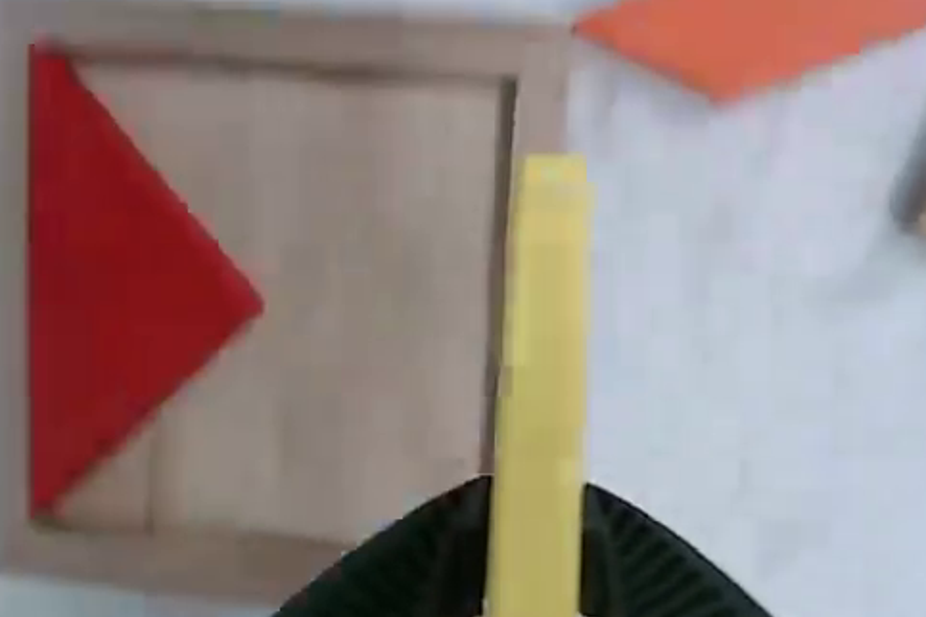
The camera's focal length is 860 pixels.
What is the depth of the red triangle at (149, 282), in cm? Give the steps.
Actual size ≈ 4.7 cm
Edges: (27, 282), (250, 282)
Apparent size = 250 - 27 = 223 px
Distance from the camera = focal length * actual size / apparent size = 860 * 4.7 / 223 = 18.1 cm
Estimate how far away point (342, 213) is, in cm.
17.8
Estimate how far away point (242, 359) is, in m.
0.18
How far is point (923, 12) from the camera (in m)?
0.17
